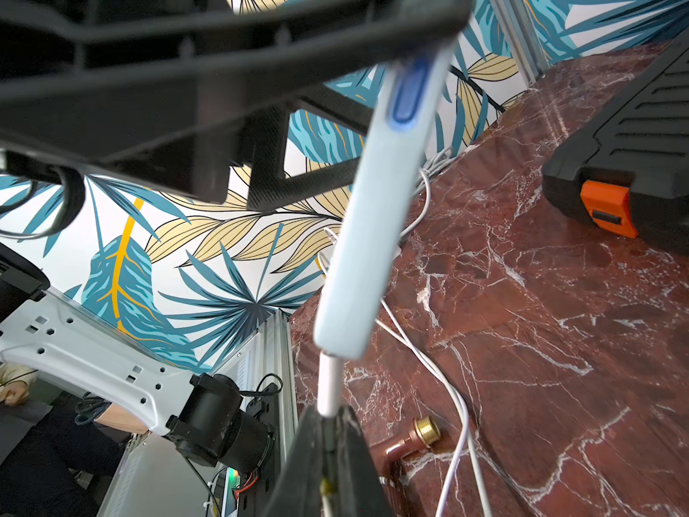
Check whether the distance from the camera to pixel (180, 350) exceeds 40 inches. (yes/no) No.
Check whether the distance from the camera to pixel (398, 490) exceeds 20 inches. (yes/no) No.
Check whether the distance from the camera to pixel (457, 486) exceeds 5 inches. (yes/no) Yes.
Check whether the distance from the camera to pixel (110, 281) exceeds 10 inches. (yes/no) Yes.
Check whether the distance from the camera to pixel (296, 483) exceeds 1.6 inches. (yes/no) Yes.
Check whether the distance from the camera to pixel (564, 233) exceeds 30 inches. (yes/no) No.
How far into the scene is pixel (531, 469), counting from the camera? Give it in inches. 9.2 inches.
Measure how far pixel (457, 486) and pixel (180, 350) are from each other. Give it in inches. 26.0 inches.
